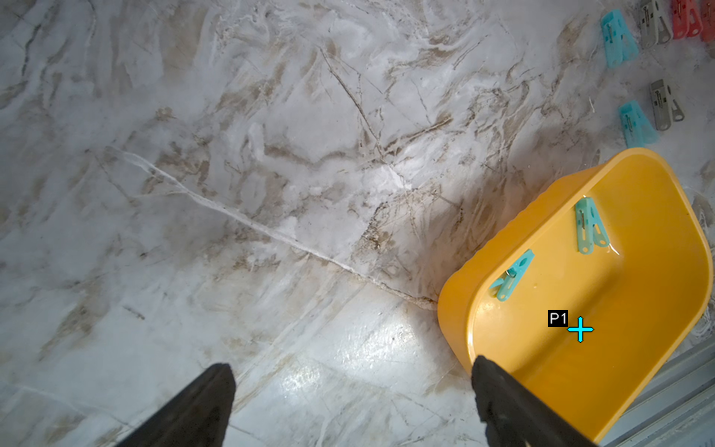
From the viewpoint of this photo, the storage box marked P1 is 27.6 cm away.
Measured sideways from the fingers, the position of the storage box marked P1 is 24.9 cm right.
